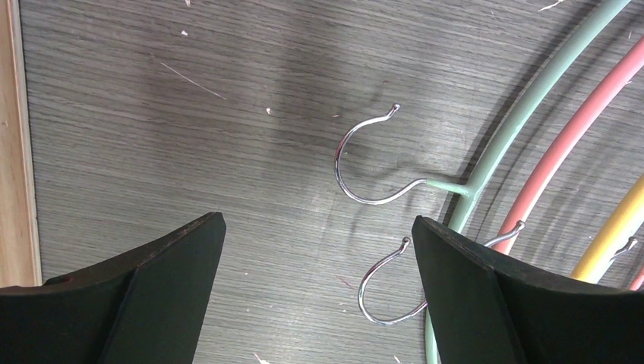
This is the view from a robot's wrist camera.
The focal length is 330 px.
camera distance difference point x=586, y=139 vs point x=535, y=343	12.2 cm.
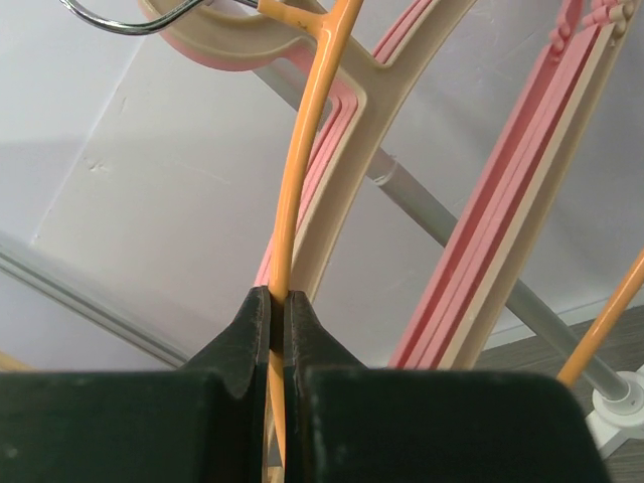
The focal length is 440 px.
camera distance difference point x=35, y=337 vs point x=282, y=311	63.1 cm.
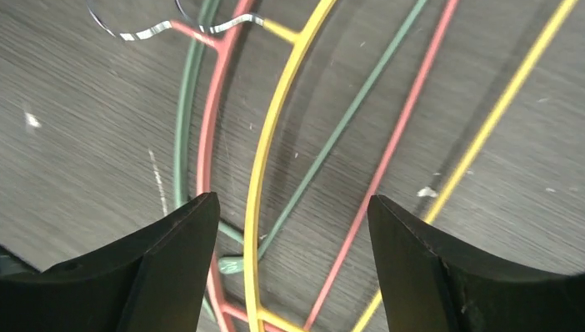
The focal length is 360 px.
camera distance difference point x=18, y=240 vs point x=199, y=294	15.2 cm.
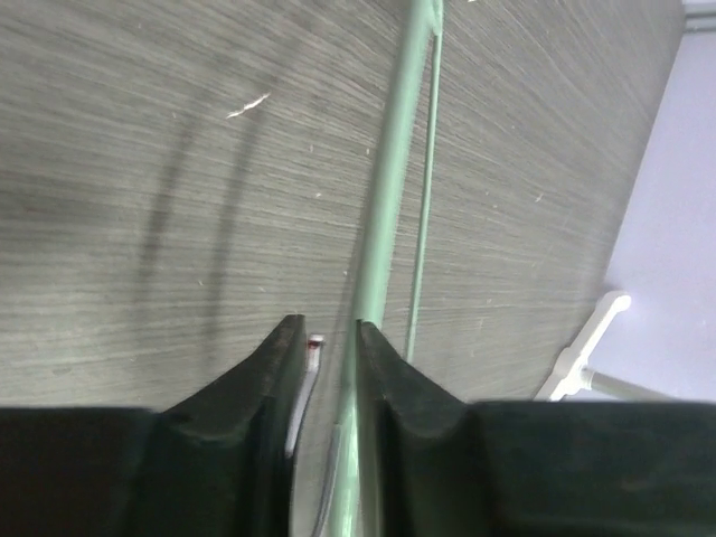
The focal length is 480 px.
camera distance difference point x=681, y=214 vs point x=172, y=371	50.1 cm.
